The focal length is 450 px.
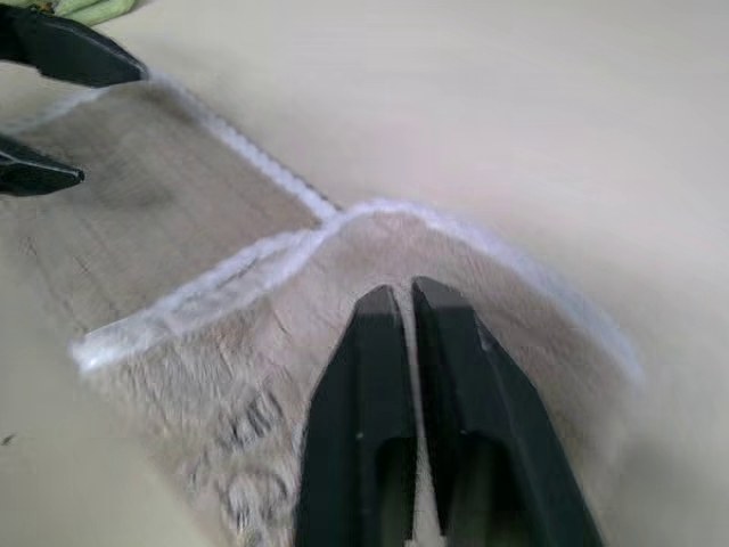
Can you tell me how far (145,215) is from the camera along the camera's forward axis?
20.1cm

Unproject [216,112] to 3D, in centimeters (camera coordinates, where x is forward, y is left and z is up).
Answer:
(24.9, 7.9, 9.0)

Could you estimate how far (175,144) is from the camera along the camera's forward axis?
0.232 meters

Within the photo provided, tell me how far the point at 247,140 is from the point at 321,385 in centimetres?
19.1

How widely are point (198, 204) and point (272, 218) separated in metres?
0.039

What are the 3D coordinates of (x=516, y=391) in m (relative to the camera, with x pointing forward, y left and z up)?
(0.064, -0.023, -0.017)

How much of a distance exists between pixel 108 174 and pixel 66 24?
66 mm

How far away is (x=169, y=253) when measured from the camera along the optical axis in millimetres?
184

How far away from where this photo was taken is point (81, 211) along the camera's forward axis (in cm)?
20.6

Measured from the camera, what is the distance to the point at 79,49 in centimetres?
19.3

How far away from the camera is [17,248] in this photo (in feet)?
0.642

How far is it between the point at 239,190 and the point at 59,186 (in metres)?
0.070

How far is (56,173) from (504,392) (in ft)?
0.559

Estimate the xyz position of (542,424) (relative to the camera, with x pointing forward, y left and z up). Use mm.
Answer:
(62, -25, -21)

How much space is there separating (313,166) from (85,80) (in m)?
0.107

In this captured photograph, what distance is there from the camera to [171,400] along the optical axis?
139mm

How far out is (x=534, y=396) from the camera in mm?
65

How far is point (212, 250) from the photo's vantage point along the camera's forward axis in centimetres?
18.3
